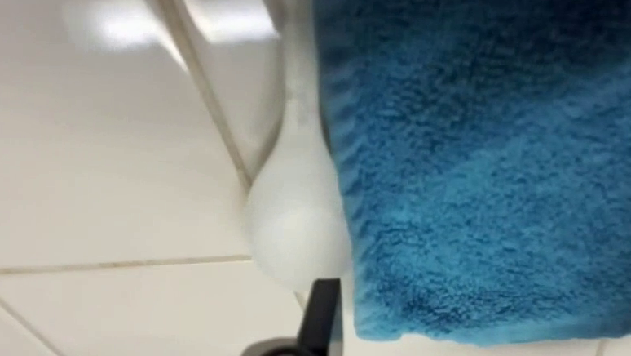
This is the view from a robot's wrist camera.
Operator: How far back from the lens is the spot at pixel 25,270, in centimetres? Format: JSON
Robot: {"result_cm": 21.6}
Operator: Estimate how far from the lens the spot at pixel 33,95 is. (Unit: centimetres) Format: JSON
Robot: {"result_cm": 15.6}
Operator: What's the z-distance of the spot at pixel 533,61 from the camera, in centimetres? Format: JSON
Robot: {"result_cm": 12.5}
